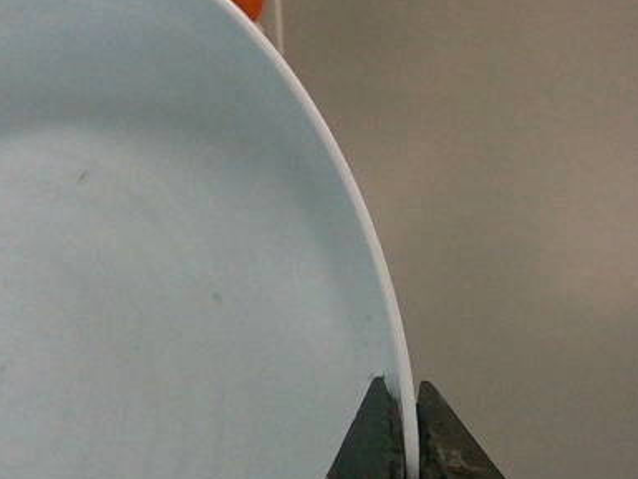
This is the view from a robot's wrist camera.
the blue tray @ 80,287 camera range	13.1 centimeters
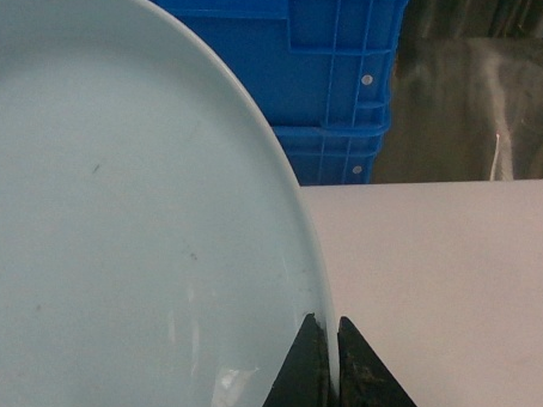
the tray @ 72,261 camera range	13.2 centimeters
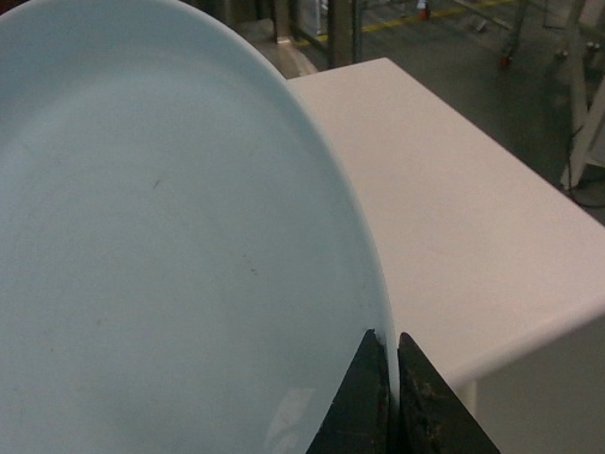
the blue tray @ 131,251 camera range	13.6 centimeters
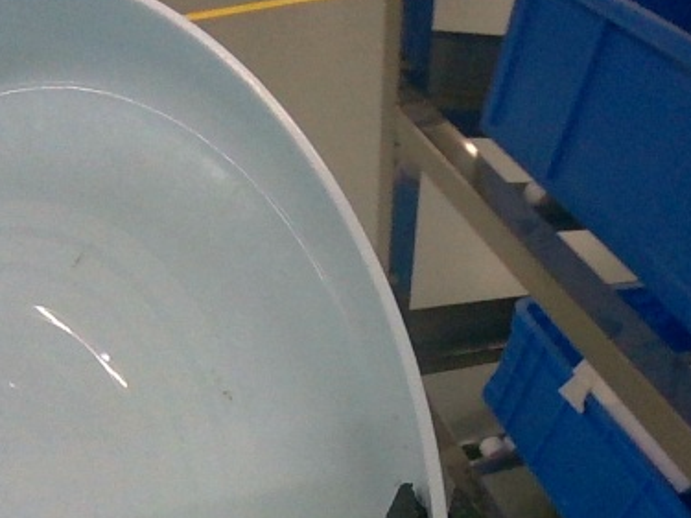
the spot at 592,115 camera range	61.0 centimeters
